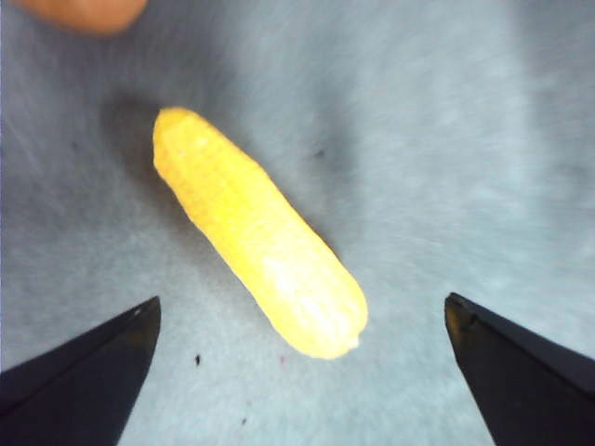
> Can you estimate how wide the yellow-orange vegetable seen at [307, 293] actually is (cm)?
Approximately 3.8 cm.
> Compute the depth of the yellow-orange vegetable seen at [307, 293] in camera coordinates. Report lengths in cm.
Approximately 18.2 cm.
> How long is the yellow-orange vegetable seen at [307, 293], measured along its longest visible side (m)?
Estimated 0.137 m.
